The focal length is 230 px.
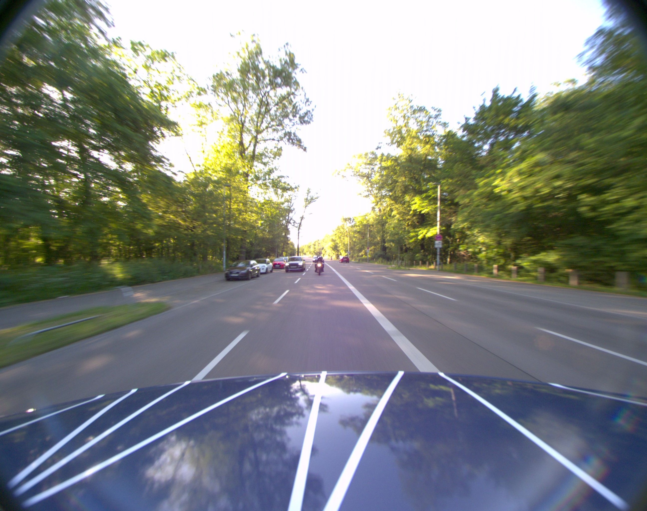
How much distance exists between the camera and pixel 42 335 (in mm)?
4941

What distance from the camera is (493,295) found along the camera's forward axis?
887 cm

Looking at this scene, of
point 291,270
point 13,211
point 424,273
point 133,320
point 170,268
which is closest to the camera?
point 133,320

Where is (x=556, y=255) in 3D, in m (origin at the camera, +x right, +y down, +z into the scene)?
(12.41, -0.11, 12.18)

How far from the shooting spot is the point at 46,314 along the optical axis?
22.6ft

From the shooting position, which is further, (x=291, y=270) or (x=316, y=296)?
(x=291, y=270)

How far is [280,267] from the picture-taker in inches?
1193

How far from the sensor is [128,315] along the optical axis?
663 centimetres

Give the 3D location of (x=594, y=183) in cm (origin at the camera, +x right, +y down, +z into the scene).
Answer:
(1256, -345, 1057)

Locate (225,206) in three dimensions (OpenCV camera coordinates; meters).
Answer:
(-9.59, -4.97, 21.82)

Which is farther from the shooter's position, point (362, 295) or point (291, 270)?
point (291, 270)

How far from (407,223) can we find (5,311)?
2901 cm

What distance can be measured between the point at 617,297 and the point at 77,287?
2136cm

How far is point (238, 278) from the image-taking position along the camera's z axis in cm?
1547

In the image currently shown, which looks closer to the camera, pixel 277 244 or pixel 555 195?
pixel 555 195

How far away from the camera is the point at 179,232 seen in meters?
19.8

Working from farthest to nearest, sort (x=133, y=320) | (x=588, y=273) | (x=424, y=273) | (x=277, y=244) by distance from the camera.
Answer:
(x=277, y=244) → (x=424, y=273) → (x=588, y=273) → (x=133, y=320)

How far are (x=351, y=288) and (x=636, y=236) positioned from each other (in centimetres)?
1067

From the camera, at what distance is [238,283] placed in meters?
15.2

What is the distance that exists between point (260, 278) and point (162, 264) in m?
6.59

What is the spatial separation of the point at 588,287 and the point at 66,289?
22.7m

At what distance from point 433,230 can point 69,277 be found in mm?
27856

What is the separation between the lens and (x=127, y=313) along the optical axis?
6766mm
